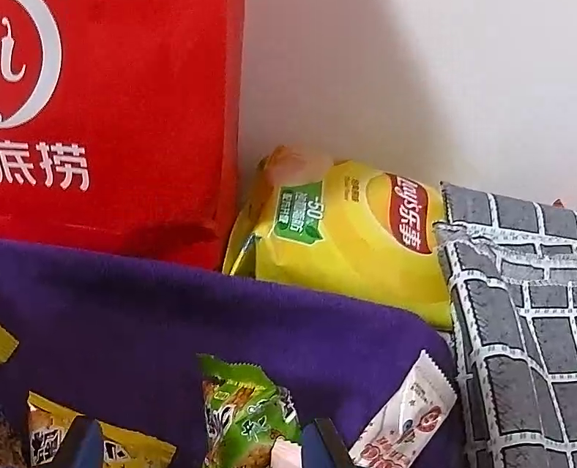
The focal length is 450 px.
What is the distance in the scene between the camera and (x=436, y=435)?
0.603ft

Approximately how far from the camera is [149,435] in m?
0.191

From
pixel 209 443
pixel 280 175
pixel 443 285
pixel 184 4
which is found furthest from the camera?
pixel 280 175

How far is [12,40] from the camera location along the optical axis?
0.517 feet

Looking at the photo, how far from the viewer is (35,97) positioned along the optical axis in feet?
0.581

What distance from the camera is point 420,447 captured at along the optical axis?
0.577 ft

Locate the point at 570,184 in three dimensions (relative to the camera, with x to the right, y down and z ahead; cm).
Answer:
(25.2, -5.4, 34.4)

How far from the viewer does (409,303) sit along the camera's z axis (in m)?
0.253

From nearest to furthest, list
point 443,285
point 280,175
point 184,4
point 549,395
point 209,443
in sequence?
point 184,4 < point 209,443 < point 549,395 < point 443,285 < point 280,175

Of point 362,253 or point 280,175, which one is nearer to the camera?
point 362,253

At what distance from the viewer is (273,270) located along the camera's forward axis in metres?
0.248

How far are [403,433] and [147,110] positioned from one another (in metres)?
0.173

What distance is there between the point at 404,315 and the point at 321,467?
5.91 inches

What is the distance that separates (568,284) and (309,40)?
231 mm

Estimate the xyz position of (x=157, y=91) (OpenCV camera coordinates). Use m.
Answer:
(-0.052, -0.061, 0.177)

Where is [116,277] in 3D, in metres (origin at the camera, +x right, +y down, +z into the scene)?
(-0.092, 0.022, 0.231)

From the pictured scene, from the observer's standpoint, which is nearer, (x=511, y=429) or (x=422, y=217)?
(x=511, y=429)

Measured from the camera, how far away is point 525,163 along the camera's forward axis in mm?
336

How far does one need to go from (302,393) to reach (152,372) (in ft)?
0.257

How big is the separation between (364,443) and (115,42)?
0.632 ft

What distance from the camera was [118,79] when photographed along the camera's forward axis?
0.172 meters

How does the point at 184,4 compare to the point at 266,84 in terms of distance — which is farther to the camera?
the point at 266,84

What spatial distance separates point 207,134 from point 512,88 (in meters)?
0.242
